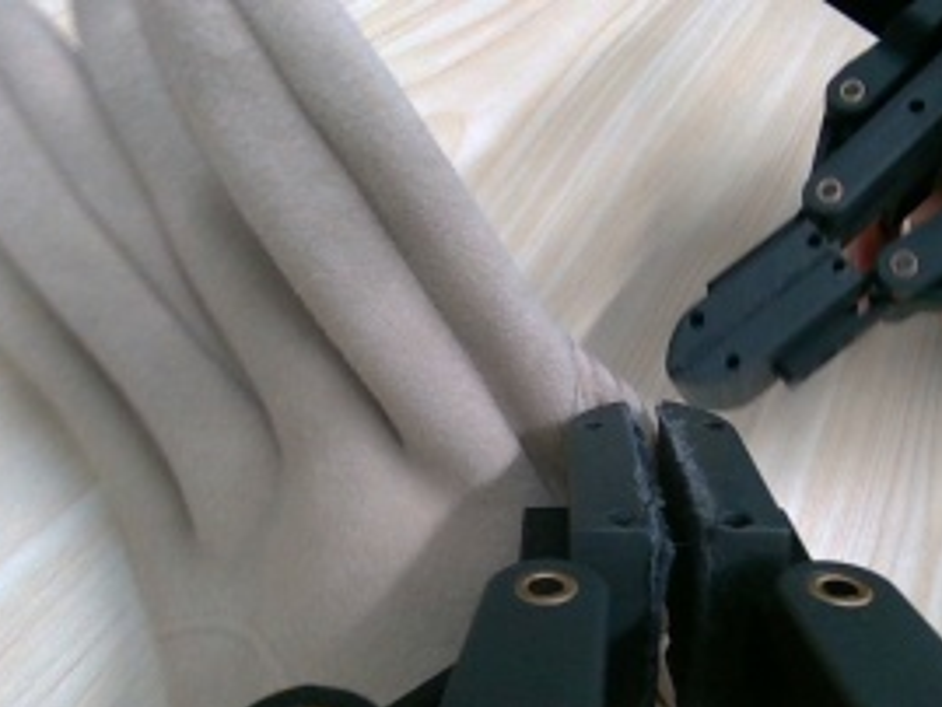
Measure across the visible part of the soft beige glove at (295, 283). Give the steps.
Physical size ≈ 7.3 cm
Opposite edges: (56, 407), (464, 197)
Size in pixels = √((464 − 56)² + (407 − 197)²) = 459 px
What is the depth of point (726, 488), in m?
0.086
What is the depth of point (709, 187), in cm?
24.4
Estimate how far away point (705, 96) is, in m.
0.271
